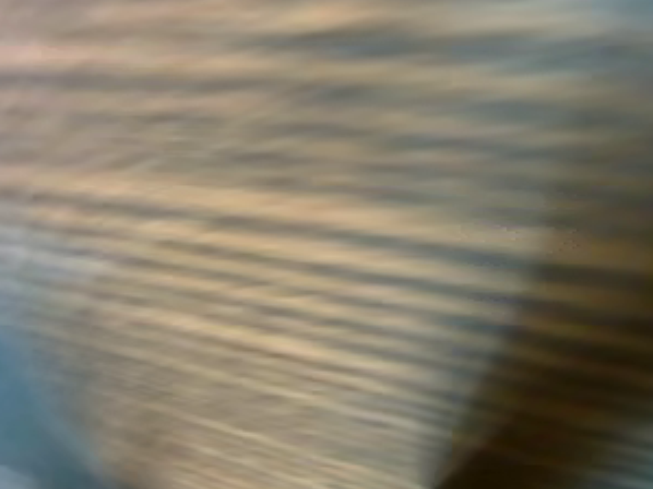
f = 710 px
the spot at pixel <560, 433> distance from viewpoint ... 7.0 cm
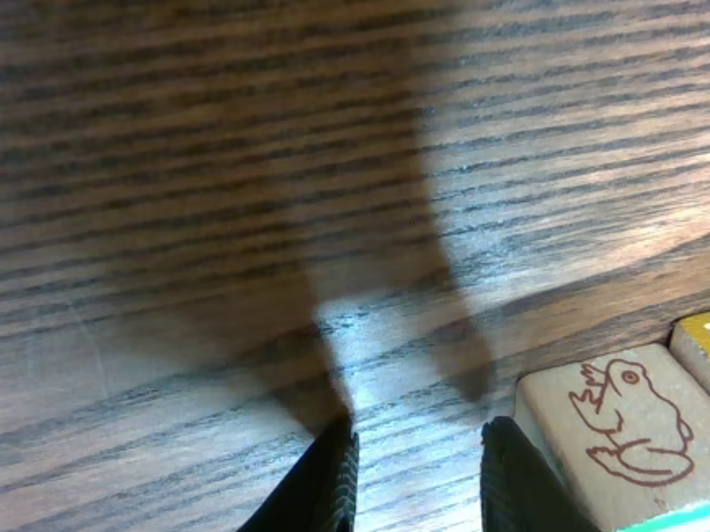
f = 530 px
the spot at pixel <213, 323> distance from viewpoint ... 7.9 cm
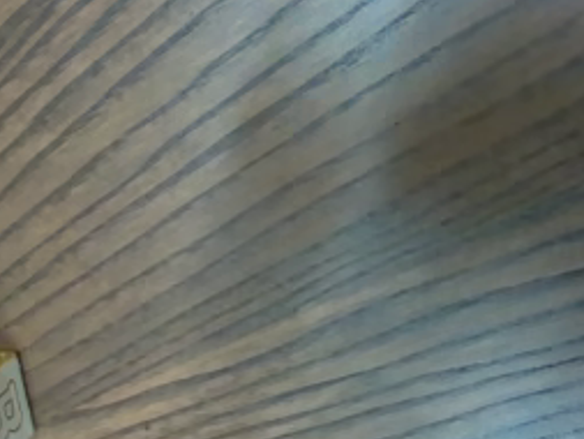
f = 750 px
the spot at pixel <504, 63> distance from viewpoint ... 18.2 cm
